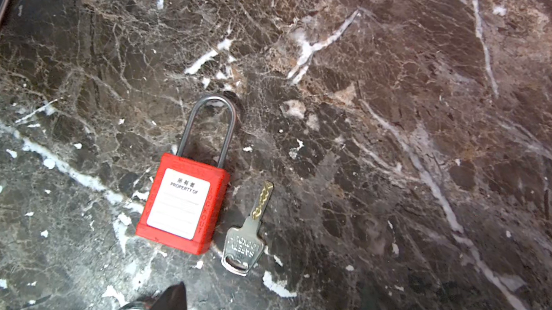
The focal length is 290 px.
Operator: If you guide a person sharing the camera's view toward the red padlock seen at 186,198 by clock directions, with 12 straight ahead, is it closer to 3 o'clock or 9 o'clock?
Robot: 9 o'clock.
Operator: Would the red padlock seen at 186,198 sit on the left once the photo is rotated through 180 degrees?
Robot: No.
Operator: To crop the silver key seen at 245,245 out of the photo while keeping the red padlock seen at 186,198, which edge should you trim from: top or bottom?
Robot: Bottom.
